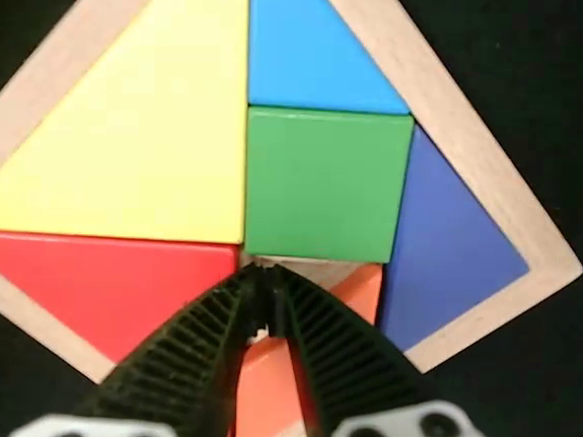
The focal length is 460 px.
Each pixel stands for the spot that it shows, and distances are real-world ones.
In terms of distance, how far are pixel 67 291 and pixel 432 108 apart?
0.106 meters

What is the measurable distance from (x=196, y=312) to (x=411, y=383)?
5.0cm

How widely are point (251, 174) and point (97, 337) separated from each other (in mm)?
66

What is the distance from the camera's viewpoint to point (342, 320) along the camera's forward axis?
0.103m

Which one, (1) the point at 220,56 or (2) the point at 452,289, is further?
(2) the point at 452,289

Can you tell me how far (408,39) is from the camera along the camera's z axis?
0.102 m

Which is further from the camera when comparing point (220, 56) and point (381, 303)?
point (381, 303)

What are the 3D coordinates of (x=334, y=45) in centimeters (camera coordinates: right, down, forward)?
(0.9, -3.9, 10.3)

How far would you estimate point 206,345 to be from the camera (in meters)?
0.097

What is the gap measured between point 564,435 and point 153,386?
0.139 m

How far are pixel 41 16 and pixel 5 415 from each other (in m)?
0.120

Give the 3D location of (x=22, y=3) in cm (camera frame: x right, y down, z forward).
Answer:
(-5.7, -4.6, 9.9)

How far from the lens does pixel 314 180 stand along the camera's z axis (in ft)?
0.379

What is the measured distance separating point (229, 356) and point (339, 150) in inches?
2.14

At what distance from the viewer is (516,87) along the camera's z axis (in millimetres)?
107

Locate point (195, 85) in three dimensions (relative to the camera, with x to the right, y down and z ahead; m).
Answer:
(-0.022, -0.030, 0.106)

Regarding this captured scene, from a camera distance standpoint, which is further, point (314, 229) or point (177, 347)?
point (314, 229)

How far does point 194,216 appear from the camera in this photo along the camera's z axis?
0.119 meters

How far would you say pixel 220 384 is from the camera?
96 millimetres

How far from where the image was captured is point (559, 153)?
113 millimetres

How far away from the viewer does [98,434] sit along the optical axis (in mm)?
74
